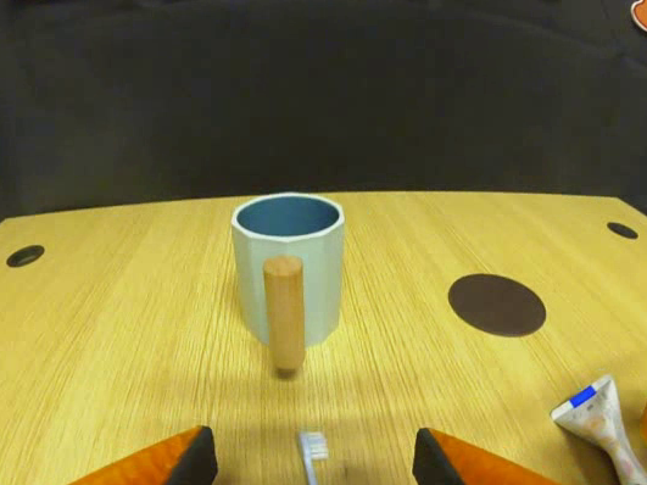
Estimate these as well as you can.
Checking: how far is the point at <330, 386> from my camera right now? 10.5 in
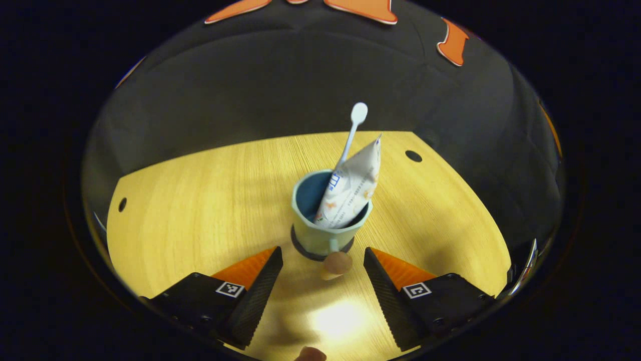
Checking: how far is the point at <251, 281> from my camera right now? 3.1 in
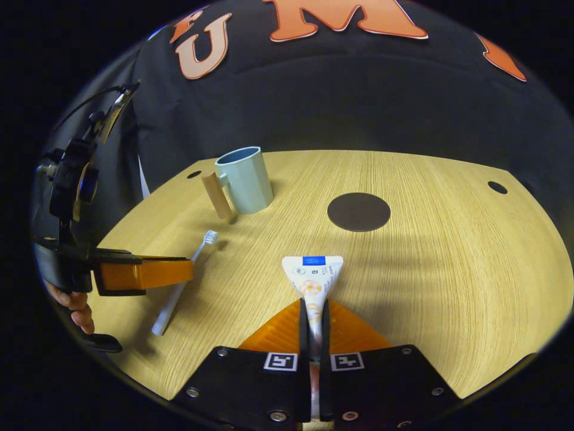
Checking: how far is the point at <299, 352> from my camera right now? 2.8 in
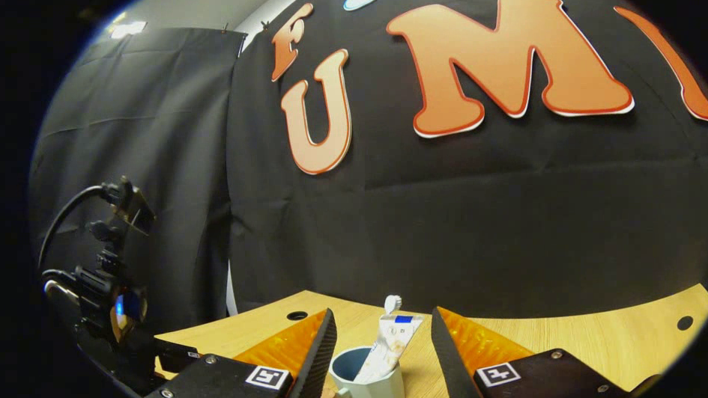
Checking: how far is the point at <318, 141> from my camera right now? 21.7 in
